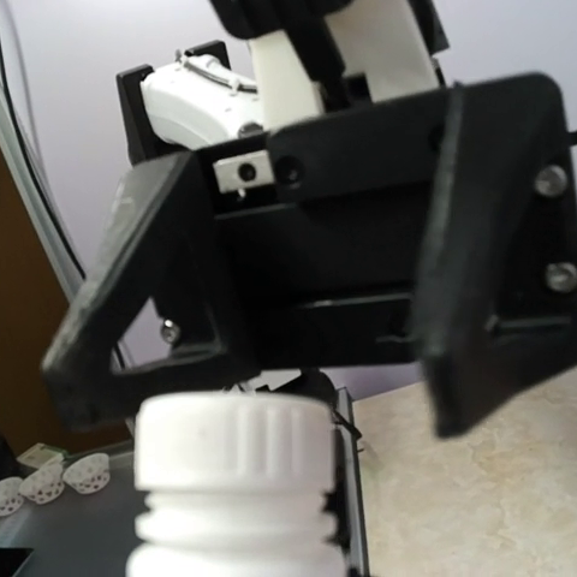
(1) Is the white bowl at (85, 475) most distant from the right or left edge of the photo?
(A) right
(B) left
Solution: (A)
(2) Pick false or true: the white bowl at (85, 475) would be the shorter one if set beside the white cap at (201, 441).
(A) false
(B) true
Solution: (A)
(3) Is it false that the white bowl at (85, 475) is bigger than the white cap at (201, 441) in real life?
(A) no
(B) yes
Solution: (A)
